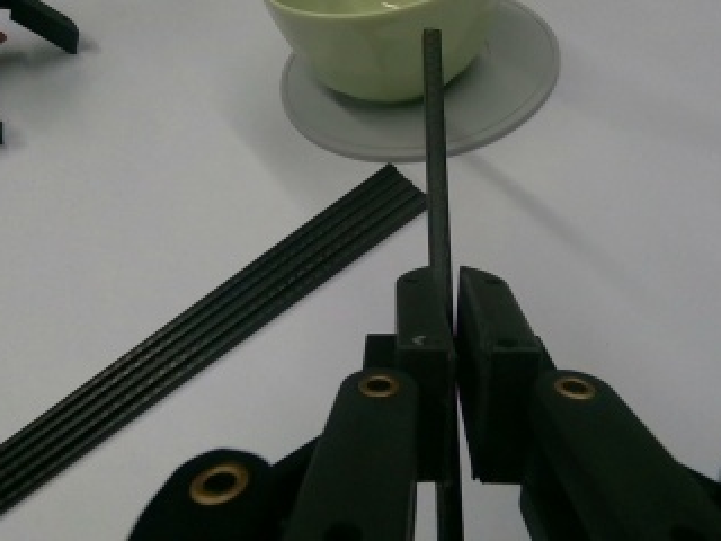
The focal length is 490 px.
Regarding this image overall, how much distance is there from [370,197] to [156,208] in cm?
11.4

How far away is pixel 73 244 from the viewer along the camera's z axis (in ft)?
0.84

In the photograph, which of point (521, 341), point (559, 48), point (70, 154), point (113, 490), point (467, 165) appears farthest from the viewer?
point (70, 154)

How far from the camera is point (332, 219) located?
0.23 m

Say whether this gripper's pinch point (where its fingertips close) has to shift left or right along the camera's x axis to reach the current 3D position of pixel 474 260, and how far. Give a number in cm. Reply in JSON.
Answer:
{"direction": "right", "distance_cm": 3.1}

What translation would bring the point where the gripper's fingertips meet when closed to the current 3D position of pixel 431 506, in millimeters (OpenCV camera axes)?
(5, 69, 44)

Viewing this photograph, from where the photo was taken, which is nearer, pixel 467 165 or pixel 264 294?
pixel 264 294

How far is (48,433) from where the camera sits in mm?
196

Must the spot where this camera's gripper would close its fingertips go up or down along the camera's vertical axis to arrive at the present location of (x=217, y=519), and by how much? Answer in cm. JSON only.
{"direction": "down", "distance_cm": 1.9}

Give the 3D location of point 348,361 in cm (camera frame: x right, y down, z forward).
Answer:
(-0.4, 3.5, 19.1)

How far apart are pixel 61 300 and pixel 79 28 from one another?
26.5cm

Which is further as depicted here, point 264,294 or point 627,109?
point 627,109

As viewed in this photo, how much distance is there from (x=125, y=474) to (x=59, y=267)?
11.7 cm

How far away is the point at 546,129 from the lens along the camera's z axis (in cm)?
23.9

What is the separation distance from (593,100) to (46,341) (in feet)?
0.94

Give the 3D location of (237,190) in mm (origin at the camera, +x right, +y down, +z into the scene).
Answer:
(-62, -41, 256)

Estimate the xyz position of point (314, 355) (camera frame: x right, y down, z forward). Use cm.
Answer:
(-1.8, 3.3, 19.5)

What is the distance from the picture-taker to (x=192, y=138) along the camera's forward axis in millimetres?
287

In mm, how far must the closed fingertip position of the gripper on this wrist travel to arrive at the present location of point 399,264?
100

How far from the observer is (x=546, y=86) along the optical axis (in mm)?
250

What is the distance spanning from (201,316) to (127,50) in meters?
0.25

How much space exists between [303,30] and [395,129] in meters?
0.07

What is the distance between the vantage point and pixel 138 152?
290 millimetres

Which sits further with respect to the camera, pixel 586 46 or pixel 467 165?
pixel 586 46

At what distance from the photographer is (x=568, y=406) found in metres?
0.06

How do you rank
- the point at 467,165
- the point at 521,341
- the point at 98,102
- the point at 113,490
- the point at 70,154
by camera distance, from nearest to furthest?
1. the point at 521,341
2. the point at 113,490
3. the point at 467,165
4. the point at 70,154
5. the point at 98,102

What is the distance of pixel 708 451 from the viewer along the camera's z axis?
148mm
